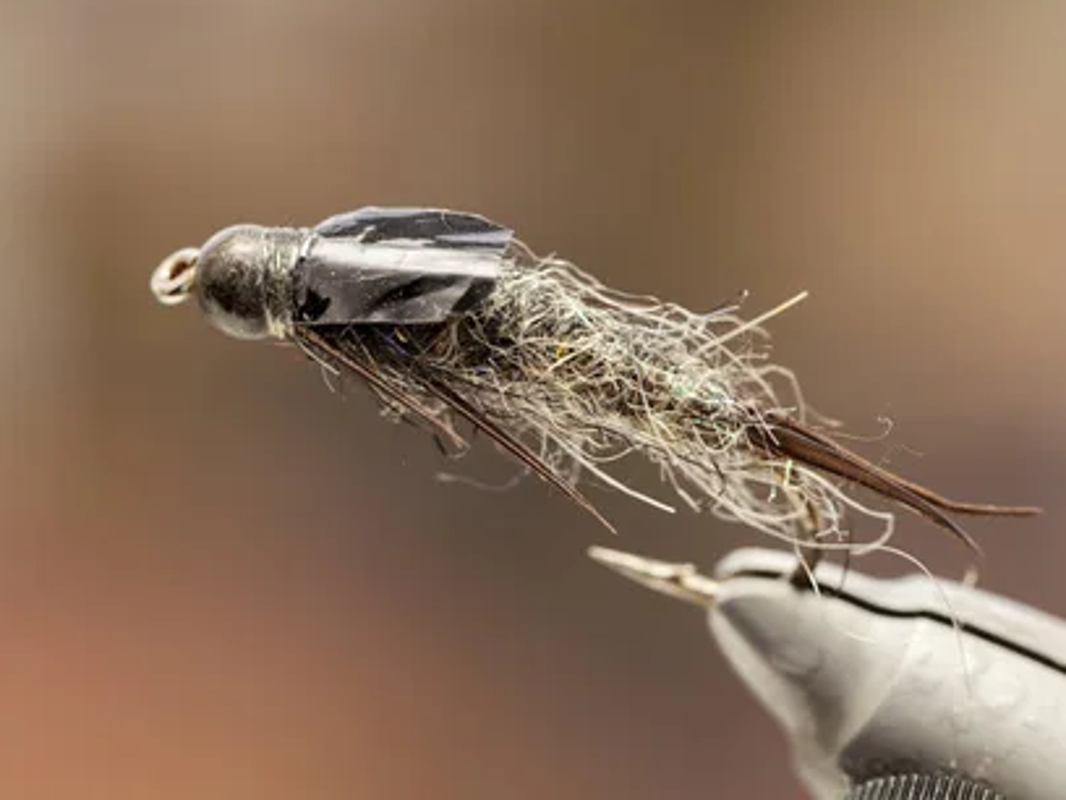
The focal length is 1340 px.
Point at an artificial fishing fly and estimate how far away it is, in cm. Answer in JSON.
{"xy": [544, 367], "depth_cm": 3.4}
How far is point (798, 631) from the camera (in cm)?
3.3
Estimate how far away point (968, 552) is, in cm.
4.6
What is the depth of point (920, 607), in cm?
3.3
